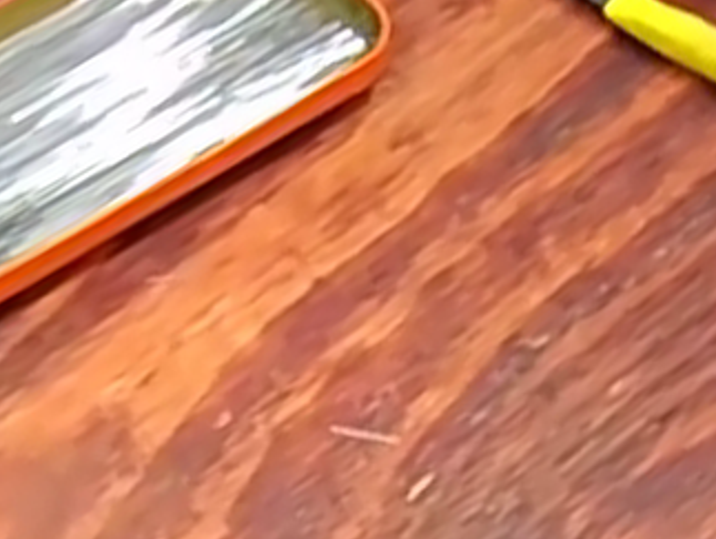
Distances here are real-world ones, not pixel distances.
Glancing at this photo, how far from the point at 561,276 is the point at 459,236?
2.8 centimetres

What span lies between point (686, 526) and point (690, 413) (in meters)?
0.030

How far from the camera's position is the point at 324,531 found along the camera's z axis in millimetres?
364

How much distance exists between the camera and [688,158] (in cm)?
42.4

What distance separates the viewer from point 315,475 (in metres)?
0.373

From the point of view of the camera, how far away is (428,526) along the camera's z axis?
0.364 meters

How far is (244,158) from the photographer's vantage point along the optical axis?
42.4 centimetres

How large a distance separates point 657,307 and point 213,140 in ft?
0.403

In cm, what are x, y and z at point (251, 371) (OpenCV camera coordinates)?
(-2.5, 2.4, 38.9)

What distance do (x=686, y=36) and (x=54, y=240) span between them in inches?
6.91

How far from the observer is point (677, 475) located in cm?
37.0

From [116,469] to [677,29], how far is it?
190mm

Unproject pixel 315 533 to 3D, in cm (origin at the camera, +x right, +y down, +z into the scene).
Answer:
(-0.9, 5.9, 36.4)

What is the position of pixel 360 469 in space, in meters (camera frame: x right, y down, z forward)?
(0.001, 0.046, 0.373)

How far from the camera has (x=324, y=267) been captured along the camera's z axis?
0.408m

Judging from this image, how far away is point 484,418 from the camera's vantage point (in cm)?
37.9

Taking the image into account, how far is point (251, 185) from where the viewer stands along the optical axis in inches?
16.57

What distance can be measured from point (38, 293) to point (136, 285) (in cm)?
2.4
